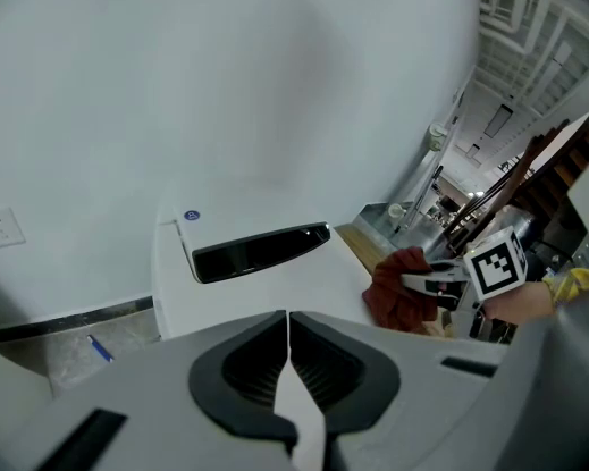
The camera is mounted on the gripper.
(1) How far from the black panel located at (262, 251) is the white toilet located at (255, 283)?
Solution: 4.9 centimetres
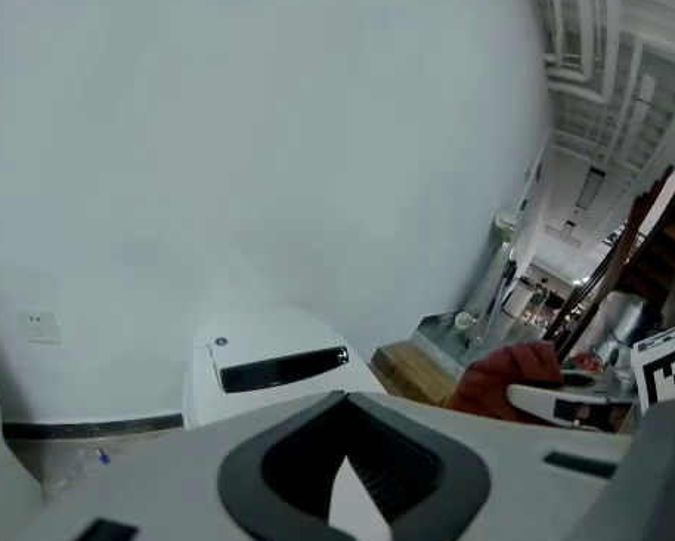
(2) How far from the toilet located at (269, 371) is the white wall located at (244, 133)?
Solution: 44.0 centimetres
